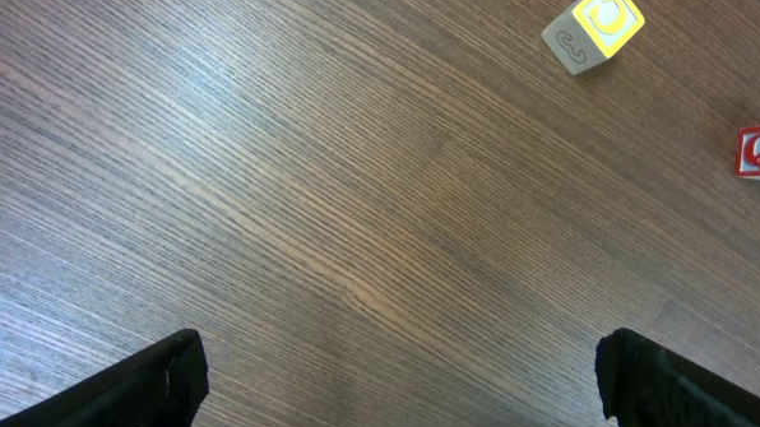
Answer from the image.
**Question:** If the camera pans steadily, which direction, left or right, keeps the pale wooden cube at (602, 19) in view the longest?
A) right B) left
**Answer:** A

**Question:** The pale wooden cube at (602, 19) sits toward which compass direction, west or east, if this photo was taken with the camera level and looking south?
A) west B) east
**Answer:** A

